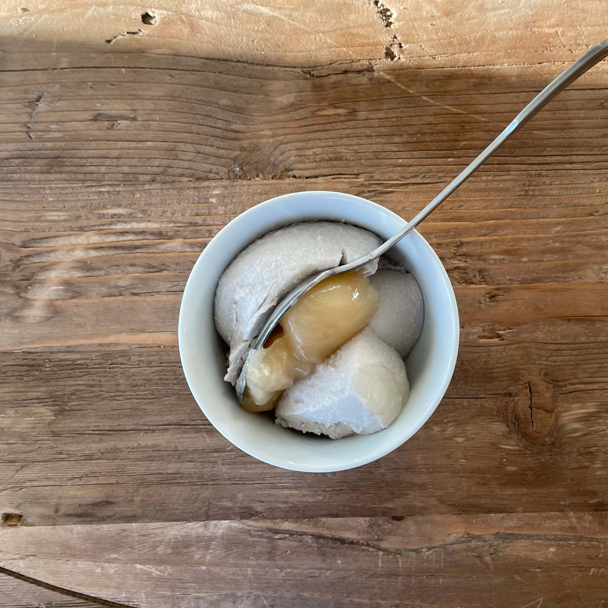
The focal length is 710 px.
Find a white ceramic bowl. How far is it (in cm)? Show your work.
Location: (213, 347)
Edges: (184, 362), (456, 310)
Apparent size = sqrt((456 - 184)**2 + (362 - 310)**2) = 277 px
True size ~ 9.6 cm
Depth = focal length * true size / apparent size = 710 * 9.6 / 277 = 24.6 cm
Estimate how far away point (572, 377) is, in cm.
28.9
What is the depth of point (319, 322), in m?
0.24
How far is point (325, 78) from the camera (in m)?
0.29
